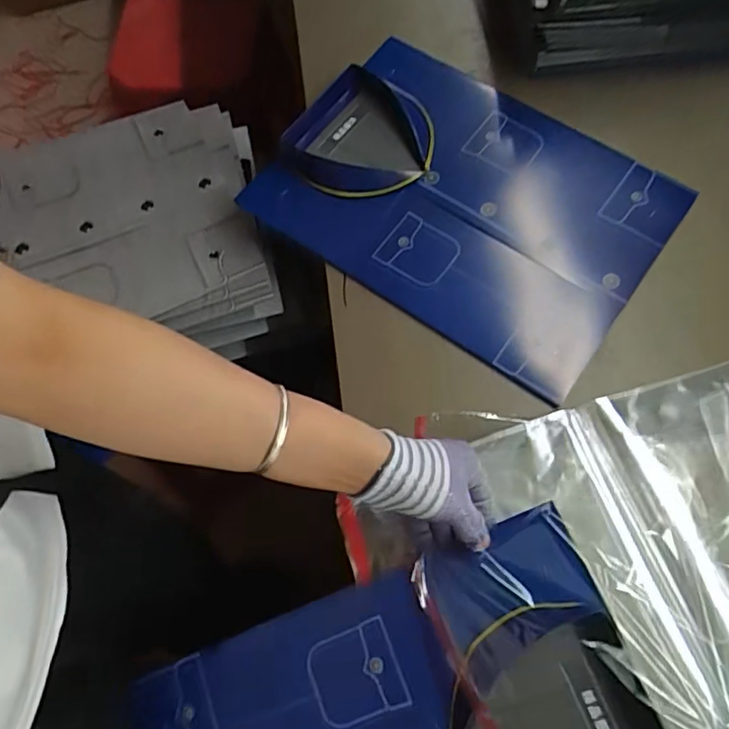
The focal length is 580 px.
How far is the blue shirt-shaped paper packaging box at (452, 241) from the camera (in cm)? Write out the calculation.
Endpoints: (315, 101), (630, 300)
Real span ≈ 38.0 cm
Span in pixels = √((630 - 315)² + (300 - 101)²) = 373 px
Depth = focal length × real span / span in pixels = 580 × 38.0 / 373 = 59.1 cm
